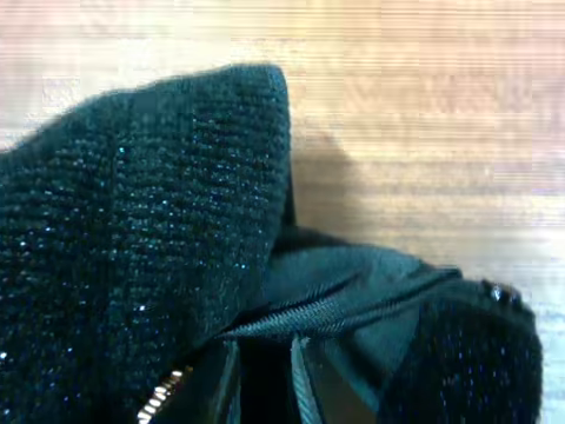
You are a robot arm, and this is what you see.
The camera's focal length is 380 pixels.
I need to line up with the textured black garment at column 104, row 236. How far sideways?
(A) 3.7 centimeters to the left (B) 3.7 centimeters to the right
A
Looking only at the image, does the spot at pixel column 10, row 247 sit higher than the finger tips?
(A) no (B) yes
B
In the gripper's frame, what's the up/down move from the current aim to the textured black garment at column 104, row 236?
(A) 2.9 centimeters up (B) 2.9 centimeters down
A
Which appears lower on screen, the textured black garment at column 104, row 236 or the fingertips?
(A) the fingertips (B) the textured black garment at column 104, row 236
A
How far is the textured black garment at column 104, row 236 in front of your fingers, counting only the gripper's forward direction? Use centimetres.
0.6 centimeters
